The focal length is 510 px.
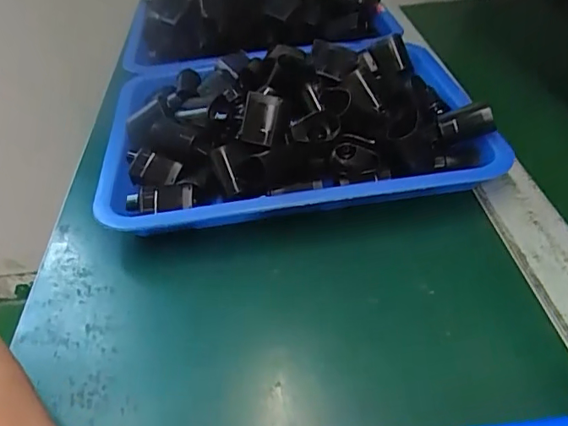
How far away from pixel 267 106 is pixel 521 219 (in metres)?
0.217

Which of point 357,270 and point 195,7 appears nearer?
point 357,270

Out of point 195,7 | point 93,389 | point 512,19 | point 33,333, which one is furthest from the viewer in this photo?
point 512,19

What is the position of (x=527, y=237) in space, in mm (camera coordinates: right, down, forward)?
(178, 18, 373)

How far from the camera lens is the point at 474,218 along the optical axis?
15.63 inches

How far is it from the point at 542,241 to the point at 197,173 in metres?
0.270

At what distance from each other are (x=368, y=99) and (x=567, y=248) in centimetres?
18.8

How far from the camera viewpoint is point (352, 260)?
37.3 cm

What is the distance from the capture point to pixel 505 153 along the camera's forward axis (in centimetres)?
40.6

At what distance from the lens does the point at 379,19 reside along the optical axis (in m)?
0.695

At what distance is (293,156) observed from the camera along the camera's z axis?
40.8 cm

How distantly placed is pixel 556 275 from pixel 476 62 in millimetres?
788

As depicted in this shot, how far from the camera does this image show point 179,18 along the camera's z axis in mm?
599

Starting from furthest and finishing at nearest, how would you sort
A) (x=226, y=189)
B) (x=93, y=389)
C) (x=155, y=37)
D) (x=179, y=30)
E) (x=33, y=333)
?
(x=155, y=37)
(x=179, y=30)
(x=226, y=189)
(x=33, y=333)
(x=93, y=389)

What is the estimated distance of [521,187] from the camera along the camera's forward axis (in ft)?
1.366

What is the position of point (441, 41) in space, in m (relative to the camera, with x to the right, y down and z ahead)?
(0.292, -0.317, 0.944)

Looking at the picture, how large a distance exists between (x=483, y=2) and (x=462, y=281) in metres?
0.690

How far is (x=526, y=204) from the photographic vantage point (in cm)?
40.4

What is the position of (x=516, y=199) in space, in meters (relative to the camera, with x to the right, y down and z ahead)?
(0.186, -0.011, 0.409)

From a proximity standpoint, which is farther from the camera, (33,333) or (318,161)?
(318,161)

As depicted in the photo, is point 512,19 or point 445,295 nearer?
point 445,295

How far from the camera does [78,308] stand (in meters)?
0.357

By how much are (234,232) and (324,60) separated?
0.670ft
